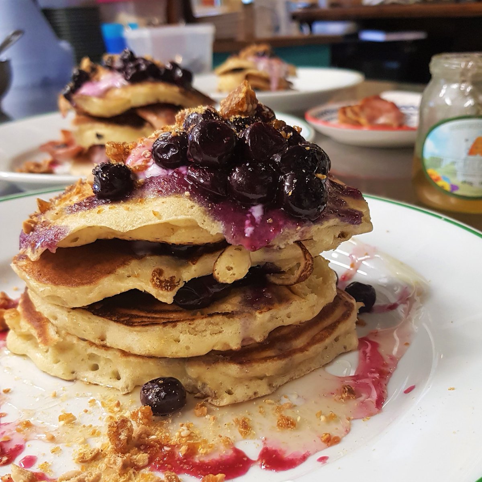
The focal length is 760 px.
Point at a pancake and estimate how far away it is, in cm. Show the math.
Position in the image: (192, 370)
Endpoints: (9, 349), (356, 346)
Size in the image = sqrt((356 - 9)^2 + (349 - 346)^2) = 347 px
Physical size: about 11.4 cm
Distance from the camera = focal length * physical size / size in the image = 760 * 11.4 / 347 = 25.0 cm
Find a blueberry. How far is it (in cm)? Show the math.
Position in the image: (200, 292)
Endpoints: (173, 300), (230, 284)
Size in the image = sqrt((230 - 173)^2 + (300 - 284)^2) = 59 px
Physical size: about 1.9 cm
Distance from the camera = focal length * physical size / size in the image = 760 * 1.9 / 59 = 24.5 cm
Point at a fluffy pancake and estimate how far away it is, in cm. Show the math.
Position in the image: (181, 221)
Endpoints: (25, 221), (369, 221)
Size in the image = 369 - 25 = 344 px
Physical size: about 10.5 cm
Distance from the camera = focal length * physical size / size in the image = 760 * 10.5 / 344 = 23.2 cm
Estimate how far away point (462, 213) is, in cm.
36.5
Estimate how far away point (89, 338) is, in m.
0.248
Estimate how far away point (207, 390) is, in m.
0.243
